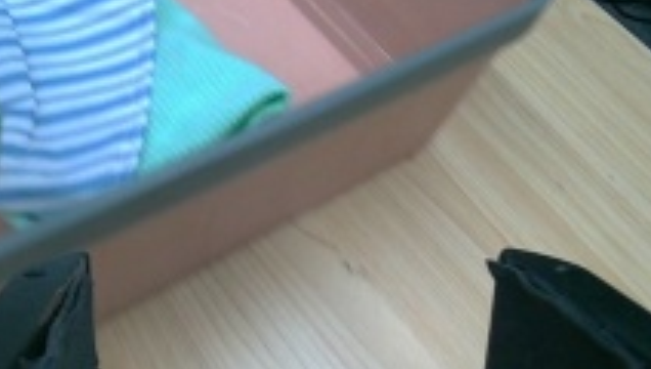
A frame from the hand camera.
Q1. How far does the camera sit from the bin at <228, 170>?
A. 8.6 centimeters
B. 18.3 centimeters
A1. B

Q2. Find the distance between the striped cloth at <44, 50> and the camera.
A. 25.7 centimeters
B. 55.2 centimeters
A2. A

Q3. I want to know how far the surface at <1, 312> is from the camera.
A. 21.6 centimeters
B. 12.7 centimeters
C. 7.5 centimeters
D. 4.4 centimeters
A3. C

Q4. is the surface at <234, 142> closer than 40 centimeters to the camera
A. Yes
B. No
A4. A

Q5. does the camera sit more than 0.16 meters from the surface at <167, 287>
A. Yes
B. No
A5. A

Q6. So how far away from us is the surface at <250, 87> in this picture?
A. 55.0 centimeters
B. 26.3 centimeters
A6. B

